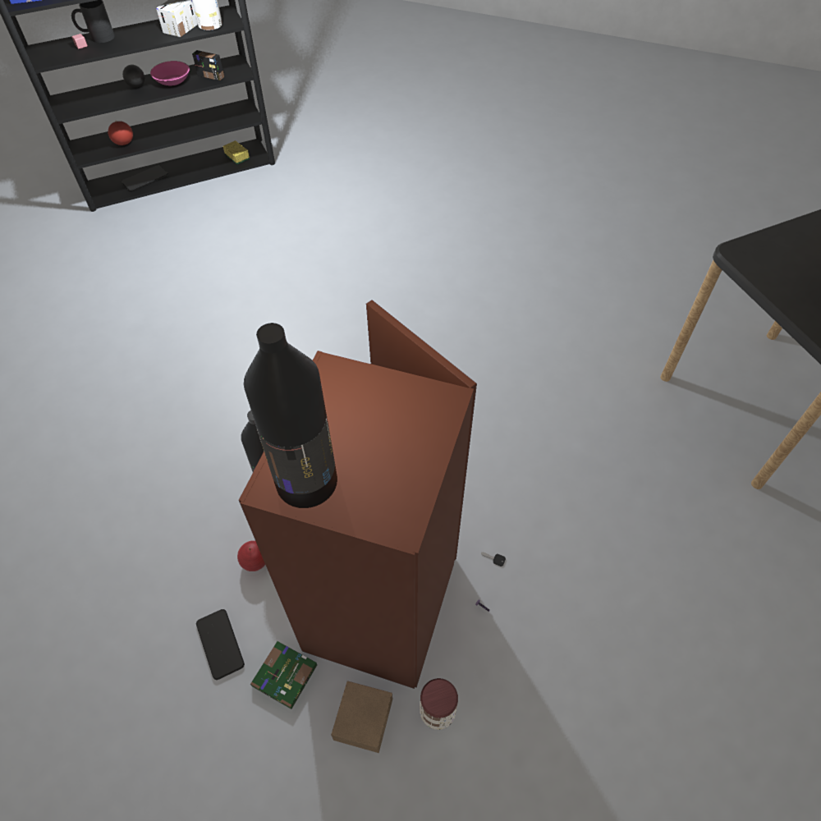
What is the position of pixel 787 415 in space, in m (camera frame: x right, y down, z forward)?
(1.021, 0.014, 1.880)

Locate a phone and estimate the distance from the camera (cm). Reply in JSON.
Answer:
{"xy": [220, 644], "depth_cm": 151.3}

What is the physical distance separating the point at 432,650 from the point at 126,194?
1897mm

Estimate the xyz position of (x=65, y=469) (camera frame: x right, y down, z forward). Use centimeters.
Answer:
(-89.0, 15.1, 178.9)

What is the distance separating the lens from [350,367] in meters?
1.12

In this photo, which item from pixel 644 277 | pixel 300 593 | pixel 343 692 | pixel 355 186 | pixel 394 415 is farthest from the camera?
pixel 355 186

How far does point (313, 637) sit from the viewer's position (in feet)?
4.58

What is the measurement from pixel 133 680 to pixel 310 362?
1038 millimetres

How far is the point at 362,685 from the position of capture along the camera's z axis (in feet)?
4.65

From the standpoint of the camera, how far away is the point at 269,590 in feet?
5.23

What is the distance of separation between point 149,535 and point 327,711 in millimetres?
609

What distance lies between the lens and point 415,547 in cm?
93.2

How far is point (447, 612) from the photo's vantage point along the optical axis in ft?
5.12

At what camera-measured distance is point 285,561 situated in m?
1.10

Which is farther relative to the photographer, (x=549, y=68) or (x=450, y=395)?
(x=549, y=68)

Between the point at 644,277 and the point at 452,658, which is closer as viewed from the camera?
the point at 452,658

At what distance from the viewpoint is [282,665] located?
147.5 centimetres

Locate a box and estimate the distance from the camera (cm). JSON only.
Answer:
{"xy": [362, 717], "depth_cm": 138.2}

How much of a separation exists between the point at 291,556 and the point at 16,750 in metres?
0.83
